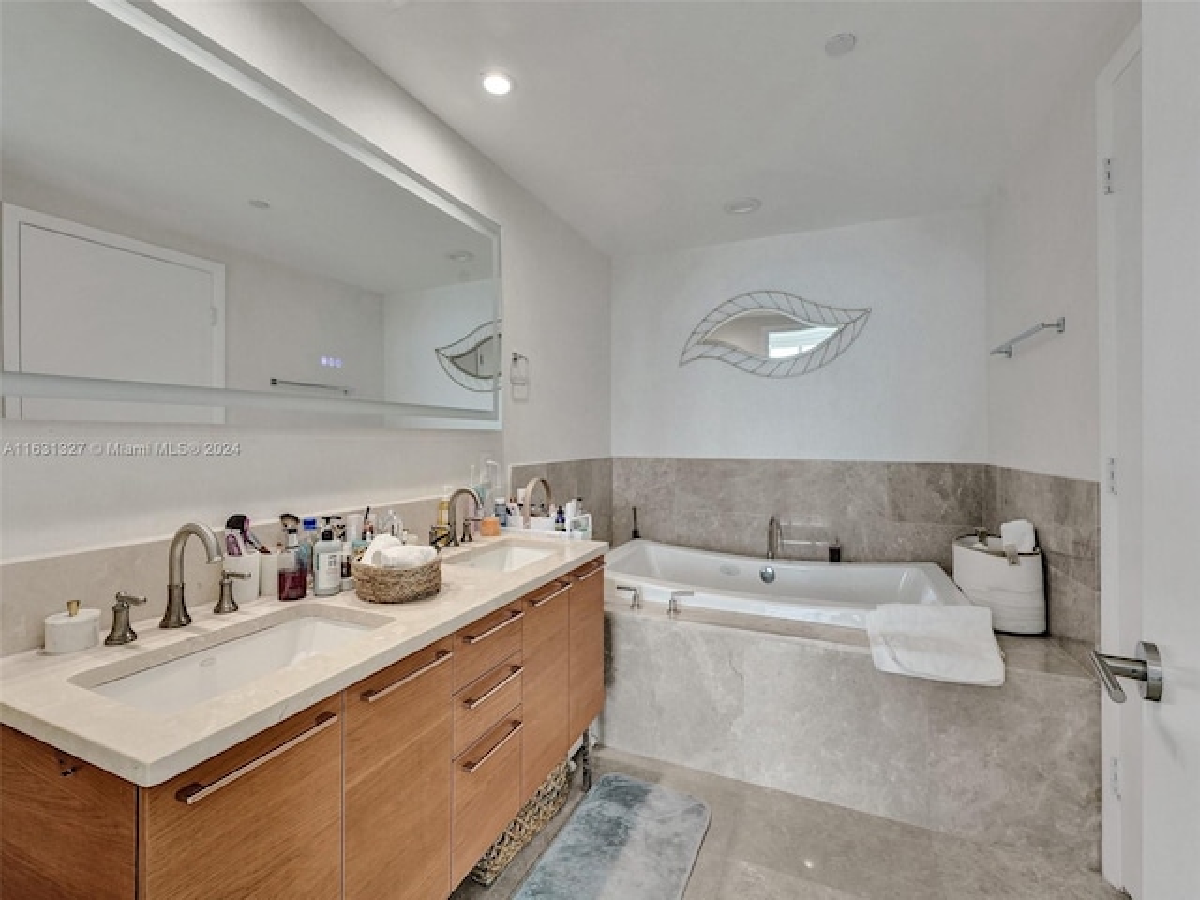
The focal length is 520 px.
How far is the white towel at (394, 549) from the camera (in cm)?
134.0
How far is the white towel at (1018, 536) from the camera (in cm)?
212.1
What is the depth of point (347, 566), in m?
1.469
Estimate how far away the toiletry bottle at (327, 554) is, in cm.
138.7
